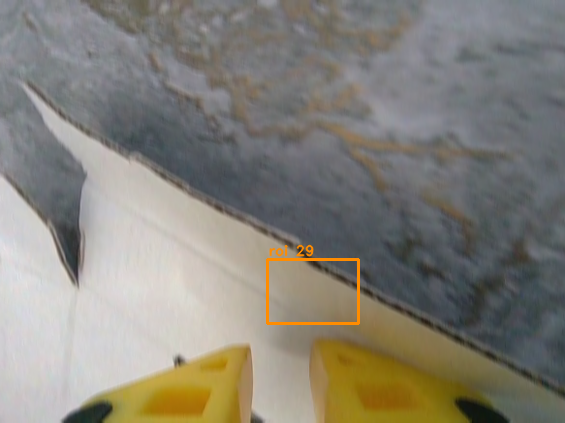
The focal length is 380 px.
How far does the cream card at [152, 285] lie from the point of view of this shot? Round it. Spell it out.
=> Five inches.
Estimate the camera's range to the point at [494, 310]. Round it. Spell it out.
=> Three inches.
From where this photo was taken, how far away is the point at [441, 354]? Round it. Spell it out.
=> Three inches.
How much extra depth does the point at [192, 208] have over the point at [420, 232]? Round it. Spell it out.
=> One inch.
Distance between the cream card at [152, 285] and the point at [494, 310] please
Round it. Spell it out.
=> Four inches.
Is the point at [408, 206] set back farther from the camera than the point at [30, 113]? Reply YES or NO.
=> NO.
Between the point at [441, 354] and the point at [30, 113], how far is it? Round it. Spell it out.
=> Six inches.
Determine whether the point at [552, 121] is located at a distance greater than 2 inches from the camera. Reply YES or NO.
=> YES.
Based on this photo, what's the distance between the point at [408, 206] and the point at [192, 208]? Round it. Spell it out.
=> Two inches.
